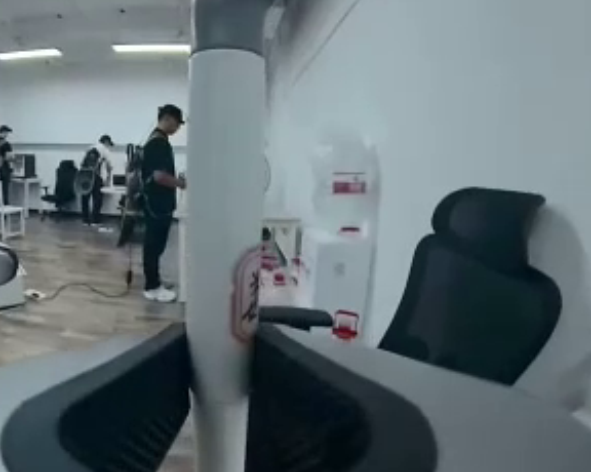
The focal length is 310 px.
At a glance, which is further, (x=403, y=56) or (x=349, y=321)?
(x=349, y=321)

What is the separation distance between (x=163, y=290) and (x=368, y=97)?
218.4cm

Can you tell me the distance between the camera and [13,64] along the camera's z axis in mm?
3290

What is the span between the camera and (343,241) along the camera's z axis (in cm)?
149.5

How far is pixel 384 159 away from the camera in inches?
54.06

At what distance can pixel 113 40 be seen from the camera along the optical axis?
3486 mm

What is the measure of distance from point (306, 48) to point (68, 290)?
9.999ft

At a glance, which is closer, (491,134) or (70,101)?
(491,134)

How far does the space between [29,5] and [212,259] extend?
504.4 centimetres

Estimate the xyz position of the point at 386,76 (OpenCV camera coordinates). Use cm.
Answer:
(43.3, -68.8, 127.6)

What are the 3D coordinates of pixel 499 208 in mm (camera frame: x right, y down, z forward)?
(482, -50, 695)

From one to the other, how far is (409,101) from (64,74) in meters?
5.212

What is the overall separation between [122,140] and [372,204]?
426.3 centimetres

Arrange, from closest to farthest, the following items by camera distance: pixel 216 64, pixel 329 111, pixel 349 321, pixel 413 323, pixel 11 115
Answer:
1. pixel 216 64
2. pixel 413 323
3. pixel 349 321
4. pixel 329 111
5. pixel 11 115

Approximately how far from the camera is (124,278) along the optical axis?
275.3 centimetres

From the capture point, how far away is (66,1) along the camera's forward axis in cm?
251.9

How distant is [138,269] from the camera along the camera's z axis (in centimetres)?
299.5

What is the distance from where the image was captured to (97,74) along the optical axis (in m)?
3.769

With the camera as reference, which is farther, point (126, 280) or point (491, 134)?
point (126, 280)

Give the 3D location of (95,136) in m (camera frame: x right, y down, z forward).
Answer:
(-3.139, -1.521, 4.029)

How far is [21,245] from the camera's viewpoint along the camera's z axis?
2942 mm

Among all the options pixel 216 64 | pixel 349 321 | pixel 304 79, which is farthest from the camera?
pixel 304 79

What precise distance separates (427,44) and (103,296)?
9.081ft
